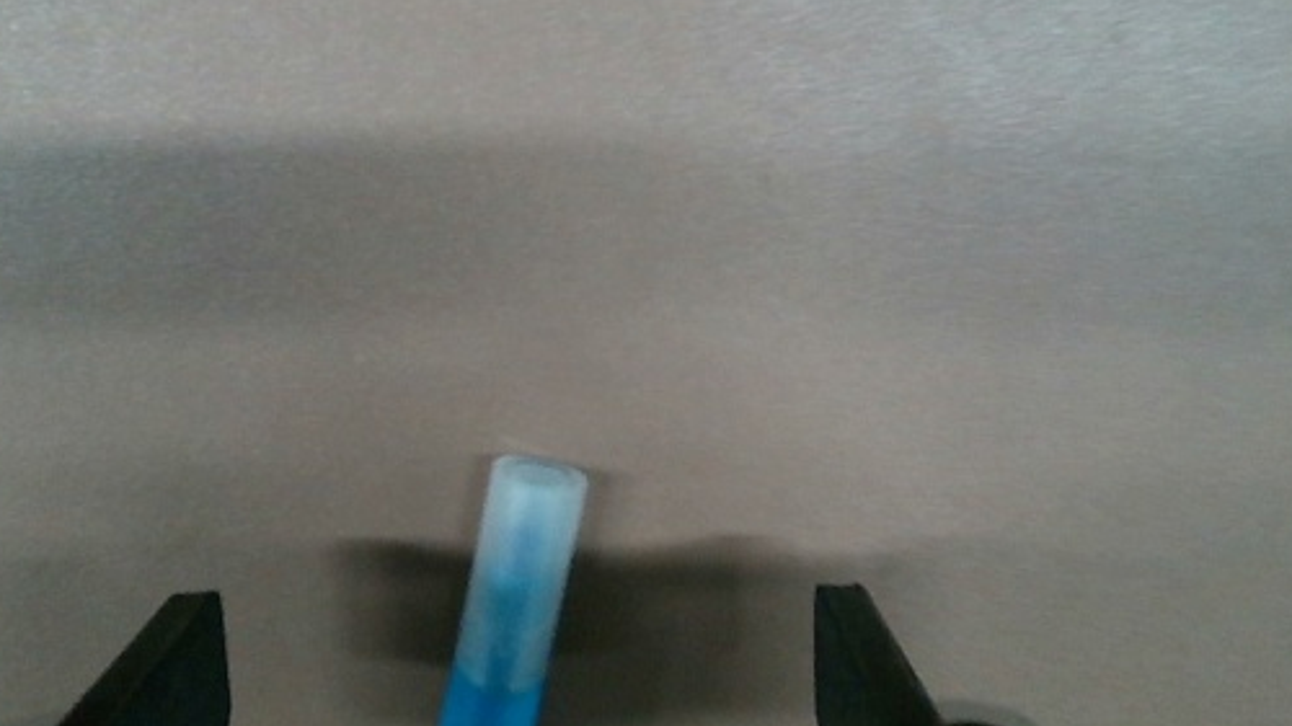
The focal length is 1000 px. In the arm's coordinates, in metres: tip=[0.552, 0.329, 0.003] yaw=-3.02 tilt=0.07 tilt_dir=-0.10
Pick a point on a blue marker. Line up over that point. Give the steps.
Blue marker: pixel (533, 507)
Where the gripper would land: (521, 605)
Offset right in the picture ≈ 0.002 m
Offset up in the picture ≈ 0.018 m
Picture right, in the arm's axes = (cos(yaw), sin(yaw)) = (cos(-3.02), sin(-3.02)) = (-0.993, -0.121)
Picture up, in the arm's axes = (-sin(yaw), cos(yaw)) = (0.121, -0.993)
Move = offset right * picture right + offset up * picture up = 0.002 * (-0.993, -0.121) + 0.018 * (0.121, -0.993) = (0.000, -0.018) m
New position = tip + move = (0.552, 0.329) + (0.000, -0.018) = (0.552, 0.311) m
Distance to move = sqrt(0.000^2 + (-0.018)^2) = 0.018 m
Lined up to begin with (within 0.02 m)? 0.018 < 0.02, so yes
